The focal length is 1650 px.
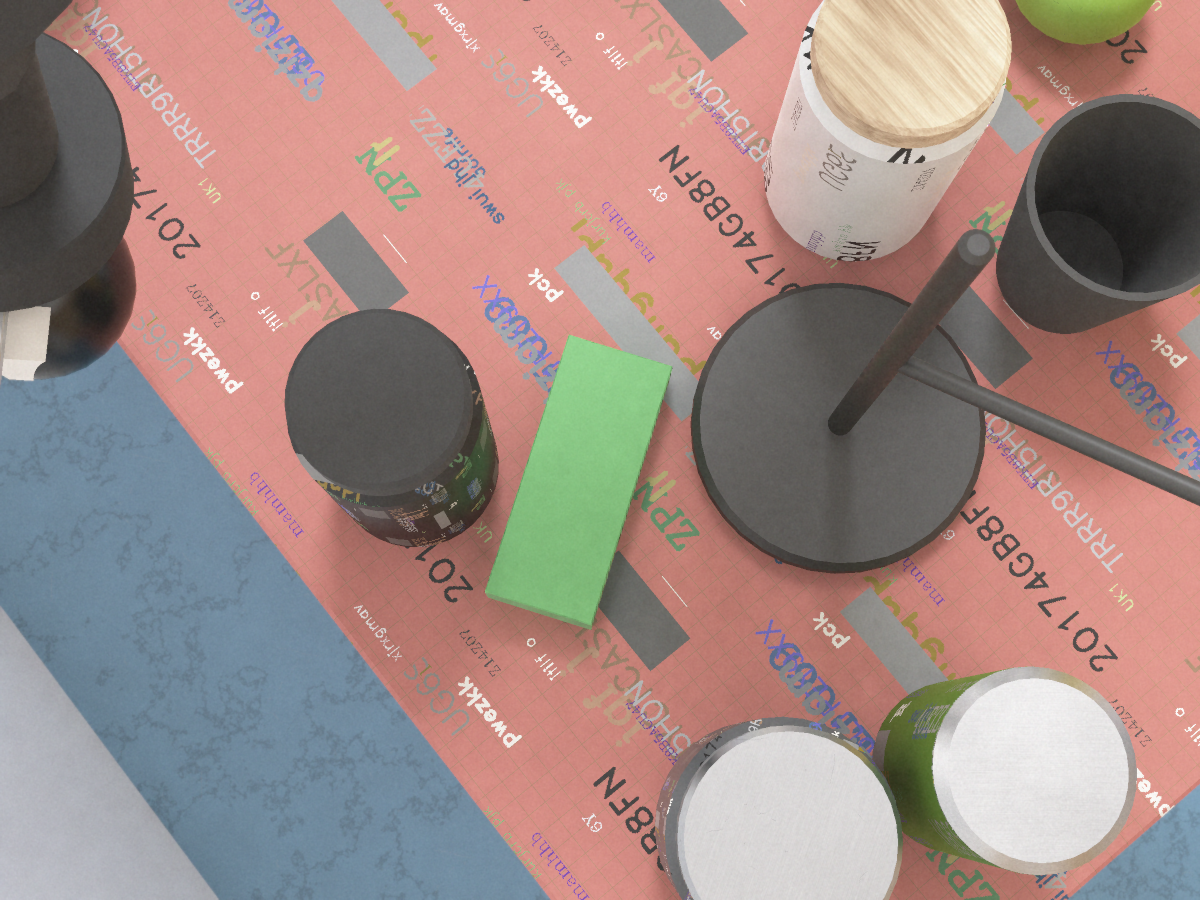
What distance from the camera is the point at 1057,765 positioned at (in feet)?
1.728

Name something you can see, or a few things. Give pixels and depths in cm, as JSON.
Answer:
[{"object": "block", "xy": [579, 482], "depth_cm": 64.1}, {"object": "can", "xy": [1010, 769], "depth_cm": 52.6}]

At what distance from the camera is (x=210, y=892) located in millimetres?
1511

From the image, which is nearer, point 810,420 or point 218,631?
point 810,420

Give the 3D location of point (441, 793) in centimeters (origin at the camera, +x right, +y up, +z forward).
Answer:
(-14.8, -32.1, 154.0)

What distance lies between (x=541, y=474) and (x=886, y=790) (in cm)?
18.5

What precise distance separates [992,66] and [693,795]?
0.262m

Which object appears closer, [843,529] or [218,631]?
[843,529]

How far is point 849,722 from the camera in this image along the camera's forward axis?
2.130 ft

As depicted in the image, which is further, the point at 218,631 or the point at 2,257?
the point at 218,631

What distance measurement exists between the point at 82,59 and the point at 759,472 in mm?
297

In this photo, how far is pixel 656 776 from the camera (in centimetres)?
64.5

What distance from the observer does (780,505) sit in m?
0.650

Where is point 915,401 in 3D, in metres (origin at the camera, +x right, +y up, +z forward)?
(0.126, 0.019, 0.659)

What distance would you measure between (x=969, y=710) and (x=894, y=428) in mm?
157

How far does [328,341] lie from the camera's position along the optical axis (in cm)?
53.7

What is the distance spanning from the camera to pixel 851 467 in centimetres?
65.3

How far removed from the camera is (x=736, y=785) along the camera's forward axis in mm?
540
